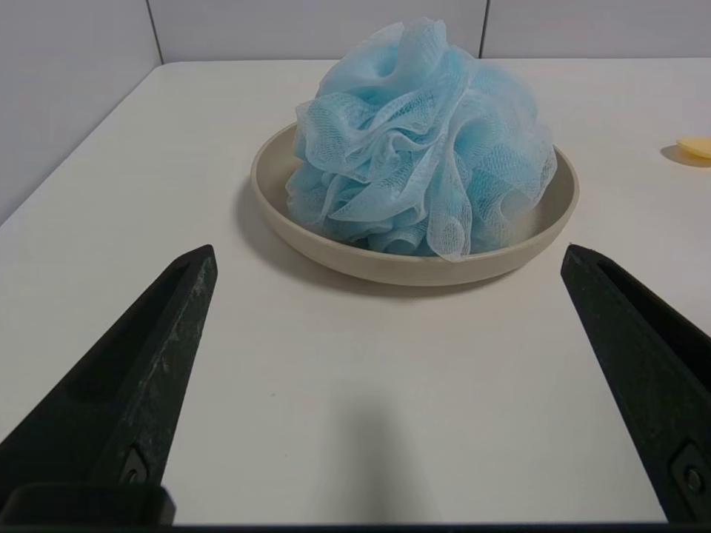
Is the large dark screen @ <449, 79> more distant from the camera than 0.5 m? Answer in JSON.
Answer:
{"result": null}
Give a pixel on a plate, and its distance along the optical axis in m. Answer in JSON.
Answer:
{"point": [395, 265], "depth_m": 0.246}
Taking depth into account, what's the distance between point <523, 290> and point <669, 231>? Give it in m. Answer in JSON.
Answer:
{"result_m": 0.130}
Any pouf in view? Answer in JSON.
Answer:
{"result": true}
